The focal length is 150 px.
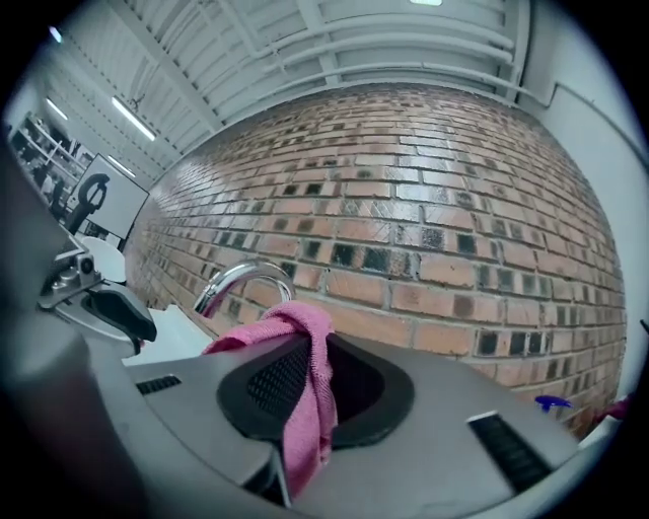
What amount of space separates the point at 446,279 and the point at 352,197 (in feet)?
0.901

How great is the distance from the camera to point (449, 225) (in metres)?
0.262

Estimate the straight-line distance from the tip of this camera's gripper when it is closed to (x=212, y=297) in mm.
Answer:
97

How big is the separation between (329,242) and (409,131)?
1.656 ft

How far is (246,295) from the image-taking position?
0.352 m

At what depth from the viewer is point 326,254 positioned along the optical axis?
325 millimetres

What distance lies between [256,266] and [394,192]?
13.55 inches

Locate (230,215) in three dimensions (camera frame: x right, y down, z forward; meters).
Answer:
(-0.319, -0.152, 0.492)

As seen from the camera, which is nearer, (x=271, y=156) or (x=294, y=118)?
(x=271, y=156)

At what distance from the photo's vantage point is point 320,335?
98 millimetres

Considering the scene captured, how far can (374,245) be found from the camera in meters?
0.300

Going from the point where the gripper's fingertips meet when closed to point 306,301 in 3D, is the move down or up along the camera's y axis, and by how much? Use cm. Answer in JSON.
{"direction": "down", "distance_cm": 3.6}

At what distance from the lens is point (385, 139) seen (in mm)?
408

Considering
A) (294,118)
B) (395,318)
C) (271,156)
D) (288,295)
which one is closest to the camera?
(288,295)

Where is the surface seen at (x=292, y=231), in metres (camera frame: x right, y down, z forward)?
(-0.069, -0.066, 0.376)

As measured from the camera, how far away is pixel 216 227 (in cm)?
49.7

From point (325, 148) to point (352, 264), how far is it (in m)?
0.435

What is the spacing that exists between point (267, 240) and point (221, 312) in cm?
23.3

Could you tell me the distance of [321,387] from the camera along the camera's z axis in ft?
0.302

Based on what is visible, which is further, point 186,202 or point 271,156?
point 186,202

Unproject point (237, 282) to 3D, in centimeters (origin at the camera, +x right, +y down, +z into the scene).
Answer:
(-8.4, 2.5, 14.4)

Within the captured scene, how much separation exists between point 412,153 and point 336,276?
1.380 ft

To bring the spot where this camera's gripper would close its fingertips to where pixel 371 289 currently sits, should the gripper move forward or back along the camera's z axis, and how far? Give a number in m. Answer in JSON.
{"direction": "forward", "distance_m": 0.167}

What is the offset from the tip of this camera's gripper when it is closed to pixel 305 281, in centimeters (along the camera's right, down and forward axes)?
(-2.3, -0.4, 21.2)

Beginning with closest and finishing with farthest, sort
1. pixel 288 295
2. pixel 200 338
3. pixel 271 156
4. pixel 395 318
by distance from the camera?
1. pixel 288 295
2. pixel 395 318
3. pixel 200 338
4. pixel 271 156

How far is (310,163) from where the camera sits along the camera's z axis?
457 mm
